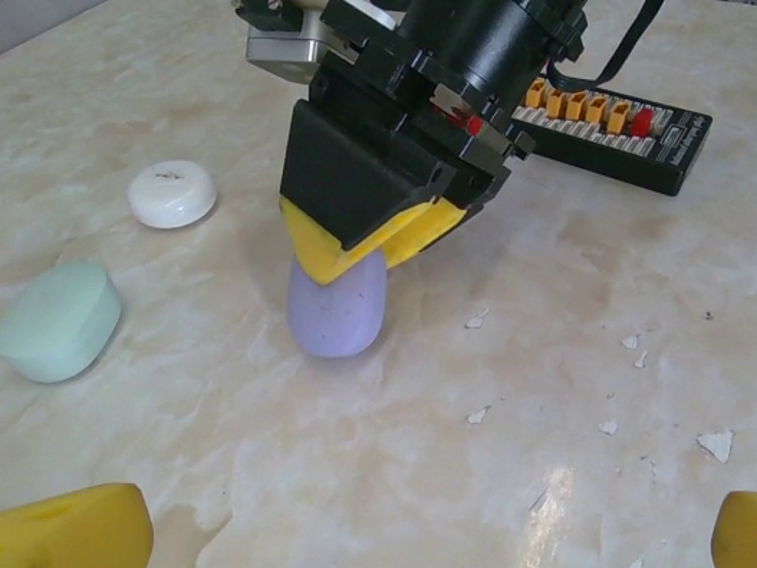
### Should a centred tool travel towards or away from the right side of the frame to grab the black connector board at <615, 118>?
towards

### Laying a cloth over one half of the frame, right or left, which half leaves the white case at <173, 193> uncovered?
right

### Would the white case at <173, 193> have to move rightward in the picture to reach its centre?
yes

